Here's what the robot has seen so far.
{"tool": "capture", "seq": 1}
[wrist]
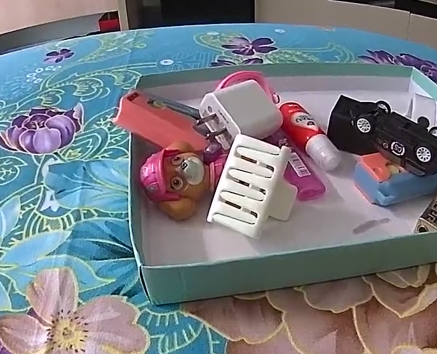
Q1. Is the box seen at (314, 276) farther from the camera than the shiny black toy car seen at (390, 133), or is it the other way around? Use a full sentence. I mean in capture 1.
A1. From the camera's viewpoint, the farther of the box seen at (314, 276) and the shiny black toy car seen at (390, 133) is the shiny black toy car.

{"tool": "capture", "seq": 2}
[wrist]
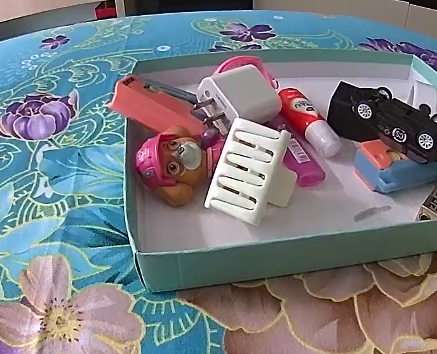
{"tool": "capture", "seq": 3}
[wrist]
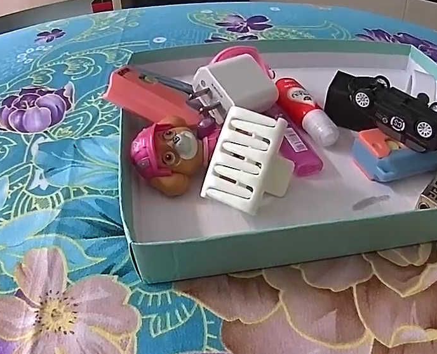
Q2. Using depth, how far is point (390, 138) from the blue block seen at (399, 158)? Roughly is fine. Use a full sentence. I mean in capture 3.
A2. The distance of point (390, 138) from the blue block seen at (399, 158) is about 0.02 meters.

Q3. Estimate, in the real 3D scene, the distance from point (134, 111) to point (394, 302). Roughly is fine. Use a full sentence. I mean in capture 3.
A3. A string stretched from point (134, 111) to point (394, 302) would measure 0.19 meters.

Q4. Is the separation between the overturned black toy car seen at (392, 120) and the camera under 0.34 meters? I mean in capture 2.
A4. Yes

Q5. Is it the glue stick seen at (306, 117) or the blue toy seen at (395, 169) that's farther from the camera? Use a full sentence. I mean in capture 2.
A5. Out of the glue stick seen at (306, 117) and the blue toy seen at (395, 169), the one further from the camera is the glue stick.

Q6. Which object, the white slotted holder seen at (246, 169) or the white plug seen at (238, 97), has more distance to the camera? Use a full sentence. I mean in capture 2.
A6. Between the white slotted holder seen at (246, 169) and the white plug seen at (238, 97), the one lying at greater depth is the white plug.

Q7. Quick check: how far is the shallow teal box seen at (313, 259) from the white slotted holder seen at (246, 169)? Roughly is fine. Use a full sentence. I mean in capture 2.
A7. The estimated distance from the white slotted holder seen at (246, 169) to the shallow teal box seen at (313, 259) is 0.06 meters.

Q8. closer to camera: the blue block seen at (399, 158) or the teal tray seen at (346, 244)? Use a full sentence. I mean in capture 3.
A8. Out of the blue block seen at (399, 158) and the teal tray seen at (346, 244), closest to the camera is the teal tray.

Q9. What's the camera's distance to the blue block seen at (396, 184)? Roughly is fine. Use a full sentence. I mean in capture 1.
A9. The range from the camera to the blue block seen at (396, 184) is 0.23 meters.

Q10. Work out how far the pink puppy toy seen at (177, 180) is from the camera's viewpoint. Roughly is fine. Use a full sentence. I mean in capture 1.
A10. Looking through the camera, the pink puppy toy seen at (177, 180) is about 0.23 meters away.

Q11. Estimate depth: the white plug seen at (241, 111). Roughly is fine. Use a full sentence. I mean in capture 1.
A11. From the lens, the white plug seen at (241, 111) is about 0.26 meters away.

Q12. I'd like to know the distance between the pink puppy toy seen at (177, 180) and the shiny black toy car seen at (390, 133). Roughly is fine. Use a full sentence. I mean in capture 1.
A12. Taking depth into account, the pink puppy toy seen at (177, 180) and the shiny black toy car seen at (390, 133) are 0.14 meters apart.

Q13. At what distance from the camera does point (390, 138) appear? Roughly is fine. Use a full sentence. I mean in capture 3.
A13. The estimated depth of point (390, 138) from the camera is 0.24 meters.

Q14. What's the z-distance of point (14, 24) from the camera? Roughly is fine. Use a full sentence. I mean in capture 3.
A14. Relative to the camera, point (14, 24) sits at a depth of 1.56 meters.

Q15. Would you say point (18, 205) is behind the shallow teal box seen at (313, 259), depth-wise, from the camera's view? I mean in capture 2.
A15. Yes

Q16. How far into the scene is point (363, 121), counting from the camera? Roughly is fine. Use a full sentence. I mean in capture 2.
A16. The camera is separated from point (363, 121) by 0.24 meters.

